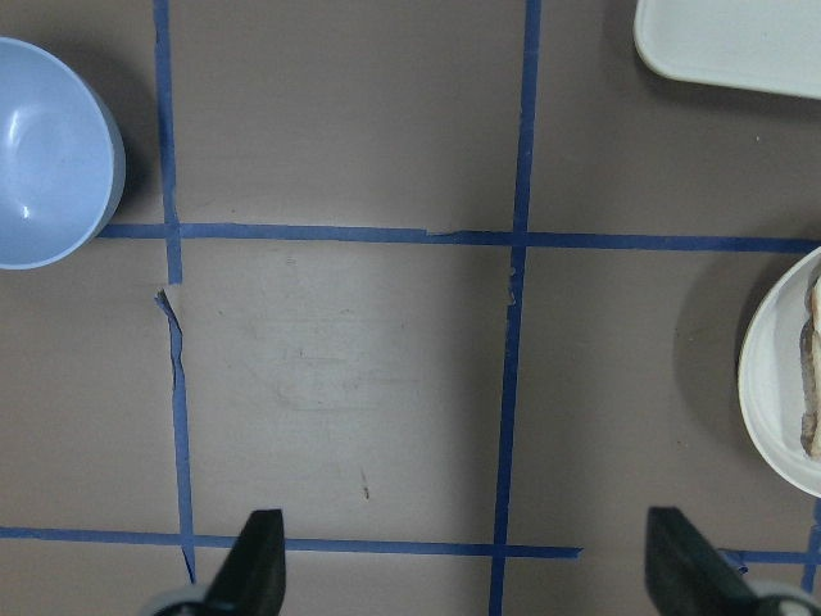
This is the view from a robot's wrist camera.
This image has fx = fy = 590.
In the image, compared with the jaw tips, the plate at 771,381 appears higher.
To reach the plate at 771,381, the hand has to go right.
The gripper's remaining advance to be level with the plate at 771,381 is 0.27 metres.
